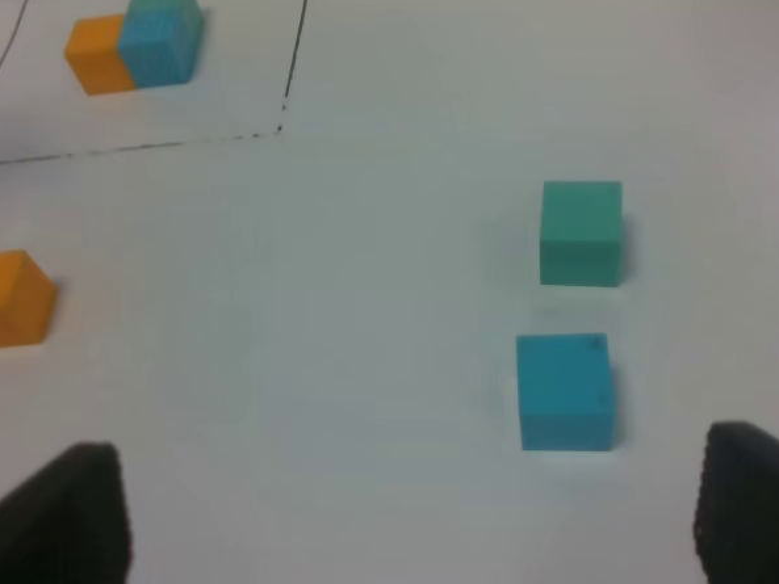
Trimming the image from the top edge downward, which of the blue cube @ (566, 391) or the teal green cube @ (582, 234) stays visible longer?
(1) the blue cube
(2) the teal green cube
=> 1
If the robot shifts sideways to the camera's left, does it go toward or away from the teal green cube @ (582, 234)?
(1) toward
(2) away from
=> 2
